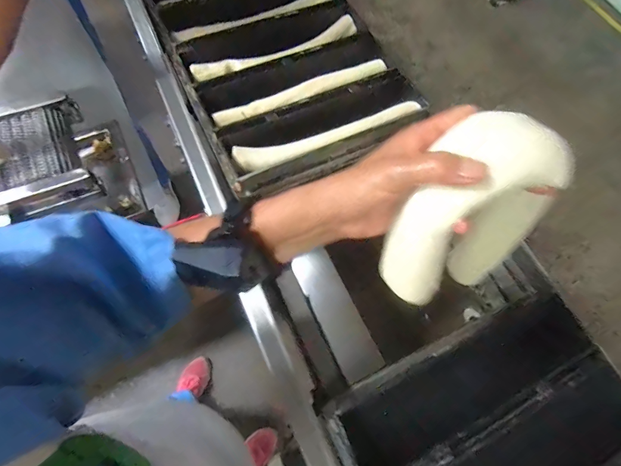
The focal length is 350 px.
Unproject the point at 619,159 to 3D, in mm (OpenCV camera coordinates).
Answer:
(1612, -384, 1802)

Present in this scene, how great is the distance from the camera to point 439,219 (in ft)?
0.74

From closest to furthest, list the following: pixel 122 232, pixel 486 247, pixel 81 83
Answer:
pixel 122 232
pixel 486 247
pixel 81 83

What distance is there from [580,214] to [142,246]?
2.19m

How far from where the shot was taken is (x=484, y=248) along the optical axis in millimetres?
399

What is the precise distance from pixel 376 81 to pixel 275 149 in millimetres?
238

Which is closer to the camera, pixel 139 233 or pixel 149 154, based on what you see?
pixel 139 233

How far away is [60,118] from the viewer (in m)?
0.70

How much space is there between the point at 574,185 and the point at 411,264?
210.8 centimetres

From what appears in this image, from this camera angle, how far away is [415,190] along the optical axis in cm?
22.4

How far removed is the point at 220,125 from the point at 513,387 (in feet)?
2.00

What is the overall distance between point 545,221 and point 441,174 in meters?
2.13

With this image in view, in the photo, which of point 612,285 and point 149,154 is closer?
point 149,154

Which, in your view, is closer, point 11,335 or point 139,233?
point 11,335

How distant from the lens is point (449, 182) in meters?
0.21

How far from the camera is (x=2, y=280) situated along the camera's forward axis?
0.20m

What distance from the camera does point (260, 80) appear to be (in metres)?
0.66

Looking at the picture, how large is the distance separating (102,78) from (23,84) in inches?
6.21

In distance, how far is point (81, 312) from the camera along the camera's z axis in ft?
0.75

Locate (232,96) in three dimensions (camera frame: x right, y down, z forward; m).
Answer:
(-0.145, -0.255, 0.643)

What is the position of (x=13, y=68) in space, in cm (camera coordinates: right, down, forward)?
(-55.3, -30.6, 64.3)

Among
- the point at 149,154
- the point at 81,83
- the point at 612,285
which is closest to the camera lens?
the point at 81,83

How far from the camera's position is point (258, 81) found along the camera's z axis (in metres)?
0.66
